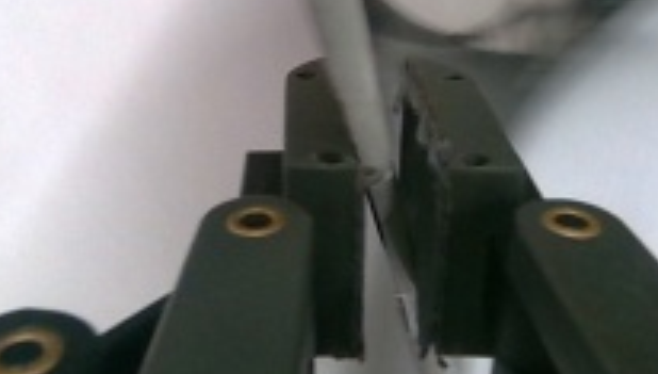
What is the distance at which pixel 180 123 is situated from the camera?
196 mm

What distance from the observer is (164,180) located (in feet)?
0.61

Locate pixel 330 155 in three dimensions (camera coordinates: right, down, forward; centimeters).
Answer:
(0.0, -0.4, 9.0)

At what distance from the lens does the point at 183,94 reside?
20.1 cm

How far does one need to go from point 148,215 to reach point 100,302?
25 millimetres

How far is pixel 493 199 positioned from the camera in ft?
0.27

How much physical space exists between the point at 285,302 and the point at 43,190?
136 millimetres

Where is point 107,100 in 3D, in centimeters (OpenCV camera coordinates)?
(-6.3, -2.5, 19.6)

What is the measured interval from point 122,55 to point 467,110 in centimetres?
13.5

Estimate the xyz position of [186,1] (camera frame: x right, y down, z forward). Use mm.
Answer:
(-45, -59, 218)

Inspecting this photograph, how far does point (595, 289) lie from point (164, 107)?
0.15 metres

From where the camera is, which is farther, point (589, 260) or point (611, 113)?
point (611, 113)

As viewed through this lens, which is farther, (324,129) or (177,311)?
(324,129)

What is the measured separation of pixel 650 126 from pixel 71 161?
0.18 m

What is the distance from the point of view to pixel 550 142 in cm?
21.2

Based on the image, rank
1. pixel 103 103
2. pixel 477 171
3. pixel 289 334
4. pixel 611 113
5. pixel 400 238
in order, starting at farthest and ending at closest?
pixel 611 113 → pixel 103 103 → pixel 400 238 → pixel 477 171 → pixel 289 334

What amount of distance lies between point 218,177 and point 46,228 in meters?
0.04

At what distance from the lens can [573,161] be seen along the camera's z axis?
0.21 metres

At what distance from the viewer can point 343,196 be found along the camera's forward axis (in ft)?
0.28

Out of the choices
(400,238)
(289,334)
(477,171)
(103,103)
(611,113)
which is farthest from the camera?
(611,113)

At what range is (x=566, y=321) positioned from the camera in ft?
0.20

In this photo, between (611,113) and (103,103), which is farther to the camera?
(611,113)

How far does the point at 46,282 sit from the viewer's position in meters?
0.17
